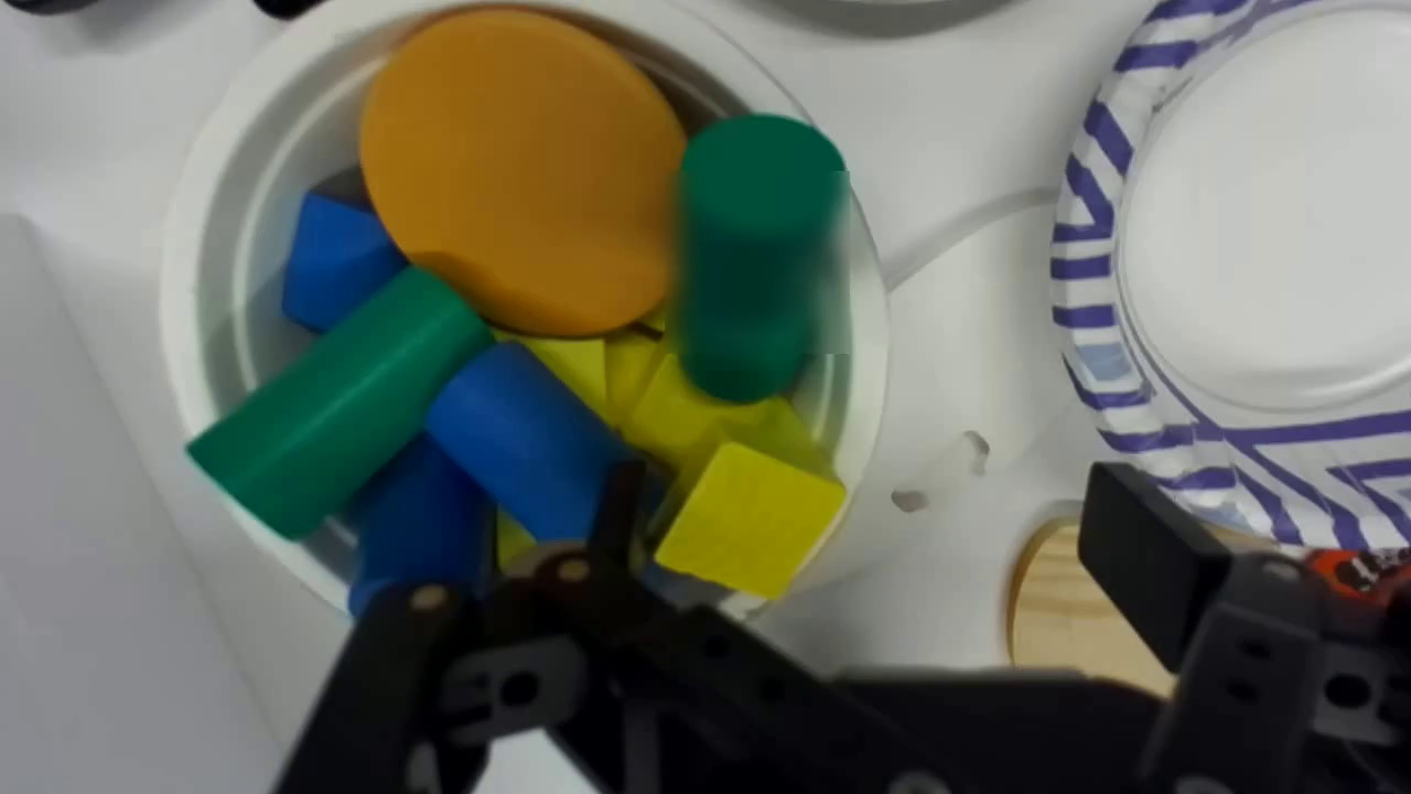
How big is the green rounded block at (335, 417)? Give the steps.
Physical size ≈ 6.2 cm
Edges: (236, 499), (470, 308)
Size in the image = √((470 − 236)² + (499 − 308)²) = 302 px
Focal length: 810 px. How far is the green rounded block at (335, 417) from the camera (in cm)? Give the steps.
Depth = focal length × physical size / size in the image = 810 × 6.2 / 302 = 16.6 cm
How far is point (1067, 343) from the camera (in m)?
0.182
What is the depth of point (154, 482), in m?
0.245
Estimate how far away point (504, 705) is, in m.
0.114
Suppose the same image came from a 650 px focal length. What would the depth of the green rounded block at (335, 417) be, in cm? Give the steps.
Depth = focal length × physical size / size in the image = 650 × 6.2 / 302 = 13.3 cm
